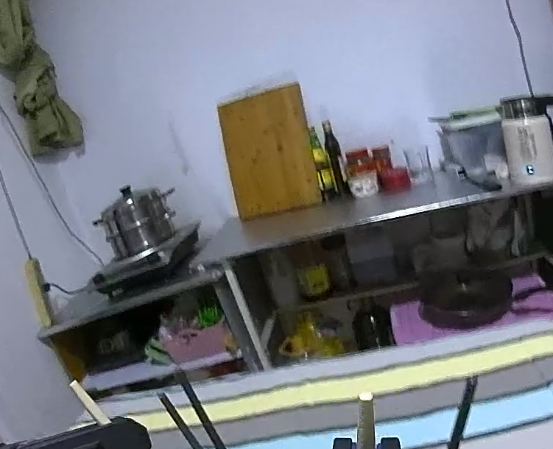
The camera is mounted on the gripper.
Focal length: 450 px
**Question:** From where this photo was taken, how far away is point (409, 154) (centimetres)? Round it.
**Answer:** Roughly 144 centimetres

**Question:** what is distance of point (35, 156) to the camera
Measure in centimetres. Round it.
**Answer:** Roughly 165 centimetres

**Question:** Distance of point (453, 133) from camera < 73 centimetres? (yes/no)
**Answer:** No

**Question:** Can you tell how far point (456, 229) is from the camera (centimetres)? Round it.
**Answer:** Roughly 151 centimetres

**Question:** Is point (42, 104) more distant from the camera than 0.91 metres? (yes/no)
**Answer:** Yes

